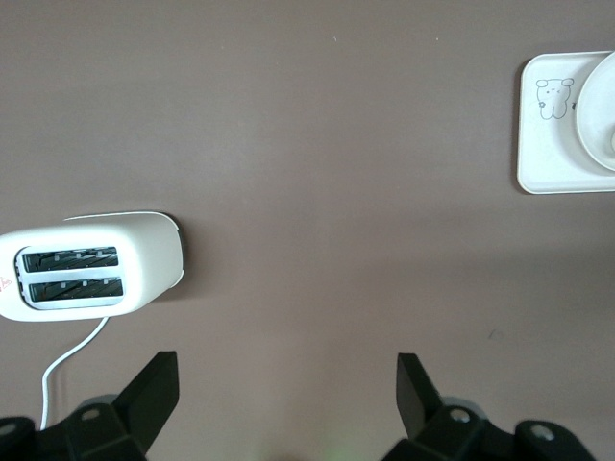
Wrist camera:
> Depth reading at pixel x=422, y=24, in cm?
58.5 centimeters
> Could you check if pixel x=512, y=197 is closer to the camera than 100 centimeters?
yes
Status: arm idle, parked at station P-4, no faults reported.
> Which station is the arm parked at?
The arm is parked at station P-4.
> What distance separates pixel x=356, y=171 from the camera, in cm?
62.0 centimeters
> At what distance from the camera does the plate at x=598, y=110 appear, in cm?
60.1 centimeters
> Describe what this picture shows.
A white two-slot toaster with a cord sits at the left of a plain brownish-grey surface, with a white tray holding a round white item at the upper right and two black gripper fingers at the bottom.
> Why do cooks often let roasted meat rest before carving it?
Resting helps the meat hold on to its juices when it is cut.
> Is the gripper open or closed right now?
The gripper is open, with a wide gap between its two fingers.
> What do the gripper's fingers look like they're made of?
Black plastic or coated metal
